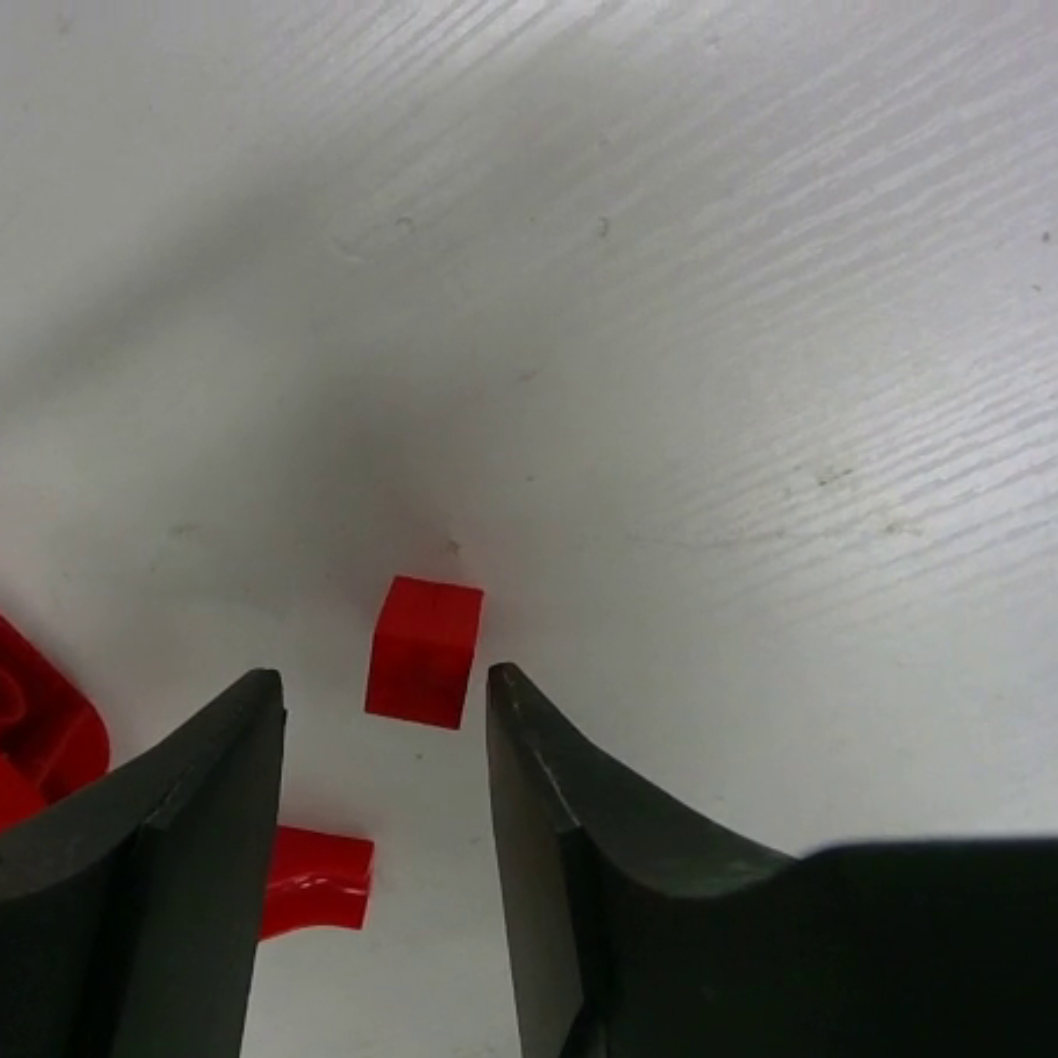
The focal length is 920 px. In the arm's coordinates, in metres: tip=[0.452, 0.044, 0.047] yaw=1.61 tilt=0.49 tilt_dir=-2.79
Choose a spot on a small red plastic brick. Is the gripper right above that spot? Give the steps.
Small red plastic brick: pixel (429, 617)
Where the gripper would land: (384, 681)
Error right in the picture ≈ 0.006 m
Error up in the picture ≈ 0.009 m
Picture right, in the arm's axes = (cos(yaw), sin(yaw)) = (cos(1.61), sin(1.61)) = (-0.039, 0.999)
Picture up, in the arm's axes = (-sin(yaw), cos(yaw)) = (-0.999, -0.039)
Move = error right × picture right + error up × picture up = 0.006 × (-0.039, 0.999) + 0.009 × (-0.999, -0.039) = (-0.009, 0.006) m
Goal = tip + move = (0.452, 0.044) + (-0.009, 0.006) = (0.443, 0.050) m
Length of the move = √((-0.009)² + 0.006²) = 0.011 m
Lined up (within 0.02 m)? 0.011 < 0.02, so yes
